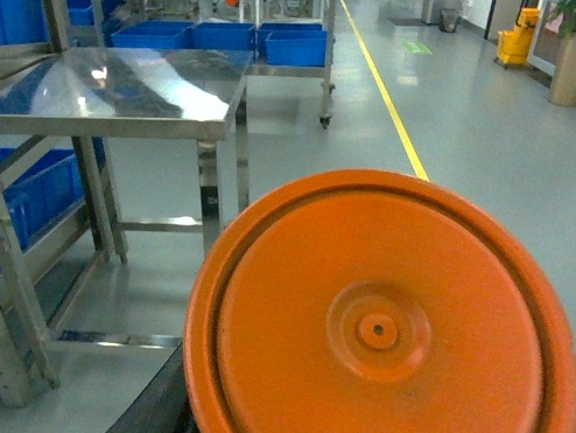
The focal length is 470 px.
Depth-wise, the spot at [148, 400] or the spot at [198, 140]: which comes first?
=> The spot at [148, 400]
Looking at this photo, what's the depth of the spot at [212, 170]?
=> Around 35.1 inches
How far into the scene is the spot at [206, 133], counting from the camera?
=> Around 33.8 inches
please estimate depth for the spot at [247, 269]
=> Around 2.6 inches
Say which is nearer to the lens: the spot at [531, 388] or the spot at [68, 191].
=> The spot at [531, 388]
